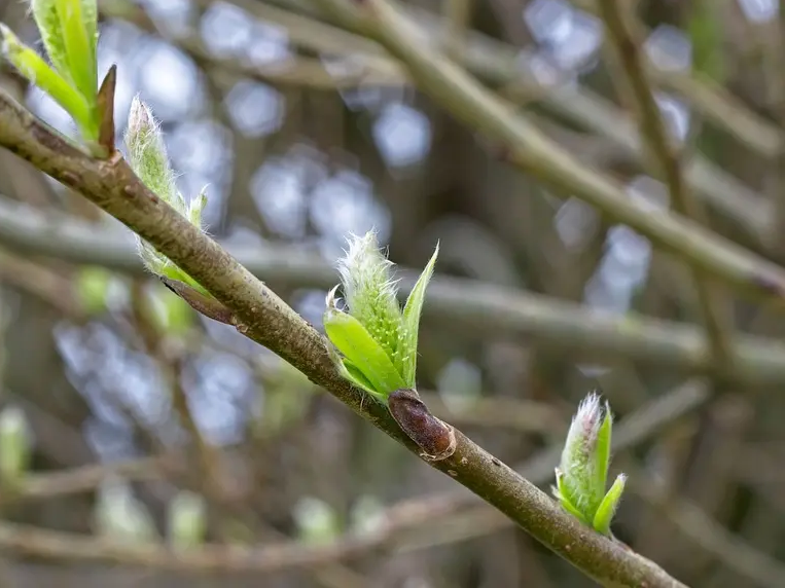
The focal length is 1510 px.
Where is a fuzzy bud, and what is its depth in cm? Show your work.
Position in the image: (376, 321)
Edge pixels: (367, 232), (382, 401)
Size in pixels = sqrt((382 - 367)^2 + (401 - 232)^2) = 170 px
Real size: about 2.0 cm
Depth = focal length * real size / size in pixels = 1510 * 2.0 / 170 = 17.8 cm
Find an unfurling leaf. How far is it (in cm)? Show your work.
Position in the image: (412, 324)
Edge pixels: (401, 378), (435, 244)
Size in pixels = sqrt((435 - 401)^2 + (378 - 244)^2) = 138 px
Real size: about 1.7 cm
Depth = focal length * real size / size in pixels = 1510 * 1.7 / 138 = 18.6 cm
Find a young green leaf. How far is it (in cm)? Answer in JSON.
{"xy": [75, 35], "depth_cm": 16.9}
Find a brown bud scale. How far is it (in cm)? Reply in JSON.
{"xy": [422, 425], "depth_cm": 17.6}
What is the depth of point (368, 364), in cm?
17.7
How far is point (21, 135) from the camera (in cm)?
15.8
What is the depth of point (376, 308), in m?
0.18
